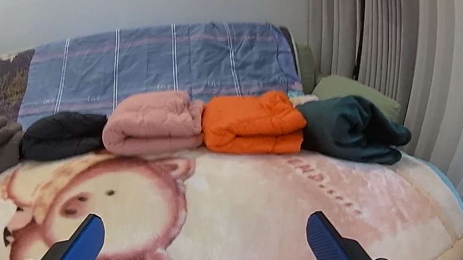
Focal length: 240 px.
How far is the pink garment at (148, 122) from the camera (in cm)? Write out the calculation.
Physical size ≈ 20.8 cm
Endpoints: (104, 127), (201, 118)
Size in pixels = √((201 - 104)² + (127 - 118)²) = 97 px
Distance = focal length · physical size / size in pixels = 240 · 20.8 / 97 = 51.5 cm
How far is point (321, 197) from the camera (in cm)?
34.9
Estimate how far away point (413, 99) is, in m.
0.77
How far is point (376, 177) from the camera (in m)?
0.38
